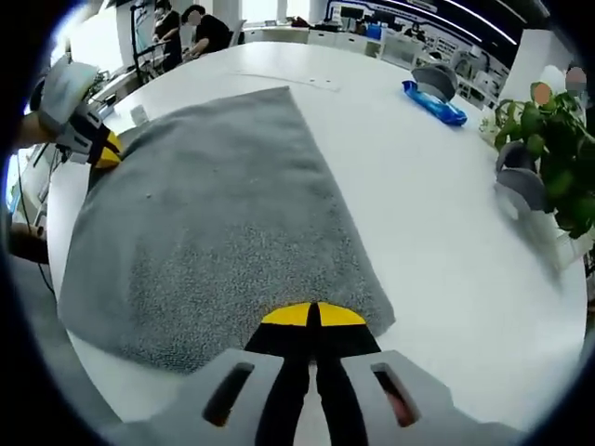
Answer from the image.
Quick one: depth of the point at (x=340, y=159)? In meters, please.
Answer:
That's 0.201 meters.
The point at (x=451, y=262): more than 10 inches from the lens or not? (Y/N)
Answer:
N.
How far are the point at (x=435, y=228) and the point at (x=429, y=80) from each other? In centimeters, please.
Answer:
Estimated: 35.4 centimeters.
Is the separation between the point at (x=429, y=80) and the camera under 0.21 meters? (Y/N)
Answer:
N.
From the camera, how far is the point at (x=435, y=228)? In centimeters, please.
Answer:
It's about 16.5 centimeters away.
